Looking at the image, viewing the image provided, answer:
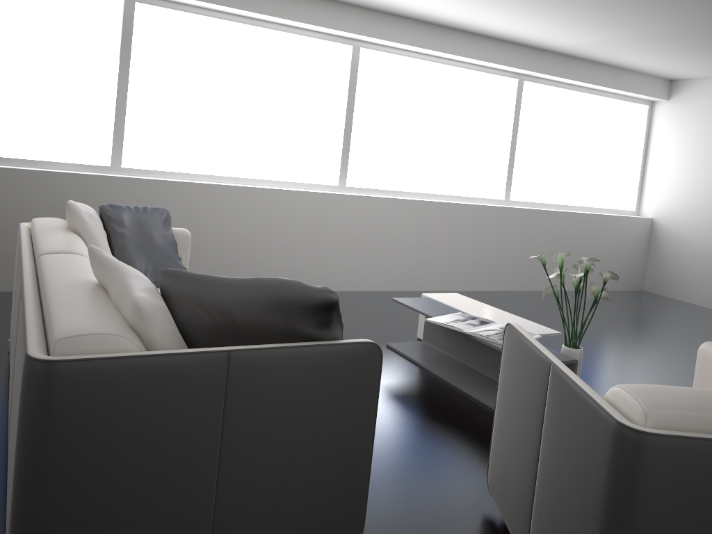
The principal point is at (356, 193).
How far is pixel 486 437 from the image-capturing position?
2732 millimetres

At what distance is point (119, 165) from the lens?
4748mm

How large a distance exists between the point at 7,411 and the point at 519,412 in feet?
6.66

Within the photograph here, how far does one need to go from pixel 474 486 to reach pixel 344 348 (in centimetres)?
102

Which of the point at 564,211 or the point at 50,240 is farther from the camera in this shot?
the point at 564,211

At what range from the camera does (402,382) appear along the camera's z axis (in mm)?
3315

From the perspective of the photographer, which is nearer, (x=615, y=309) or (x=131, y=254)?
(x=131, y=254)

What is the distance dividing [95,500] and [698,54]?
611 cm

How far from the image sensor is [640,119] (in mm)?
7429

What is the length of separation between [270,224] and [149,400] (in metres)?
3.70

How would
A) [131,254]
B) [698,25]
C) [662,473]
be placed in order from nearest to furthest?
[662,473] < [131,254] < [698,25]

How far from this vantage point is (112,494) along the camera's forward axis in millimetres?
1420

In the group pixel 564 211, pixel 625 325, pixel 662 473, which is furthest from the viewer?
pixel 564 211

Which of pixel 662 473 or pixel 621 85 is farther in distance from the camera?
pixel 621 85

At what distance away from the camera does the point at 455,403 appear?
10.2ft

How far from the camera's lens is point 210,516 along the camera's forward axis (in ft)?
5.08

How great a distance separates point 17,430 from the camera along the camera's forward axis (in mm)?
1370

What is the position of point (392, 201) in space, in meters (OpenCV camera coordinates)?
(0.34, 0.08, 5.64)

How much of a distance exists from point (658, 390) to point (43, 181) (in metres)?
4.16

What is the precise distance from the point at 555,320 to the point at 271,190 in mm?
2654

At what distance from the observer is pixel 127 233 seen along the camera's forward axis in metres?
3.19

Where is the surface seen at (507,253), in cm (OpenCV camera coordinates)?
(156, 62, 630)

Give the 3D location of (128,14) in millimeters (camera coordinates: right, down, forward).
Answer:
(-1739, -1364, 4676)
